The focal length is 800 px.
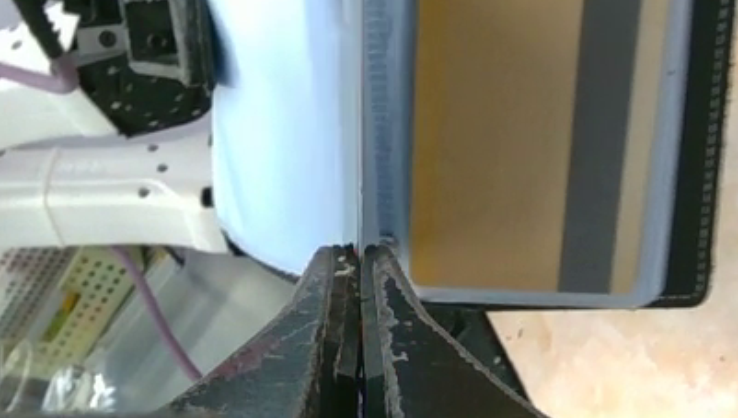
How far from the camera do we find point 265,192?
20.4 centimetres

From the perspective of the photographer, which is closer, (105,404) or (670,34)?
(670,34)

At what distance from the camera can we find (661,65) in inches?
6.58

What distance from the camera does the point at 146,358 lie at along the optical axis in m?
0.85

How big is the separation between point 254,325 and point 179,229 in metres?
0.23

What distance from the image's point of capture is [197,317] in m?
0.80

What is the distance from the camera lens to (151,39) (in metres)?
0.24

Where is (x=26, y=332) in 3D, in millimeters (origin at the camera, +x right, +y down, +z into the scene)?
(-398, 142, 940)

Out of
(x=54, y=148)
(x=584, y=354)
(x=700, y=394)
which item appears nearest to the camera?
(x=700, y=394)

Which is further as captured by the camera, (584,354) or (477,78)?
(584,354)

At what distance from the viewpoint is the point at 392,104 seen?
17.6 cm

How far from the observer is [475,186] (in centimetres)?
18.2

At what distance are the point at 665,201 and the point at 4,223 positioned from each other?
17.29 inches

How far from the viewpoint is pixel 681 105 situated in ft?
0.56

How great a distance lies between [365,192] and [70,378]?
0.81 metres

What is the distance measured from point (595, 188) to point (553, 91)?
0.079ft

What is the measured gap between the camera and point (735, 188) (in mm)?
395

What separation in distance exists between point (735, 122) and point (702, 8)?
0.27 metres

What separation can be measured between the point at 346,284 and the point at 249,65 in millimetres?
89

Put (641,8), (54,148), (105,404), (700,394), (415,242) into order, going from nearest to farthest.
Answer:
(641,8) → (415,242) → (700,394) → (54,148) → (105,404)

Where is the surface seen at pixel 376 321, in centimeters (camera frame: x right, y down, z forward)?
(0.1, 1.4, 10.6)

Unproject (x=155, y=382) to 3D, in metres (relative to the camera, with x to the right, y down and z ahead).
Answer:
(-0.214, 0.173, 0.816)

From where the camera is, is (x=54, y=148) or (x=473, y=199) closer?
(x=473, y=199)
